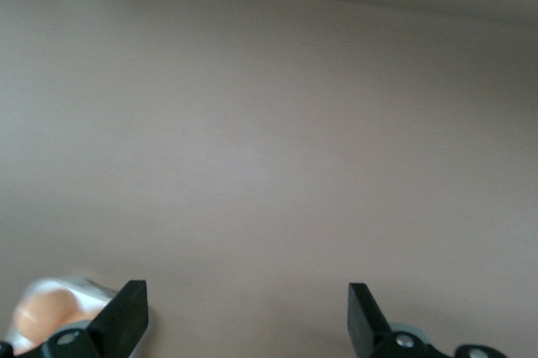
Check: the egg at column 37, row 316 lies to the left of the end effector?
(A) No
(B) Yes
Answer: B
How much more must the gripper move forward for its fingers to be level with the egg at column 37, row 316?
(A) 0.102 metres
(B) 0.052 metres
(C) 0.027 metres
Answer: A
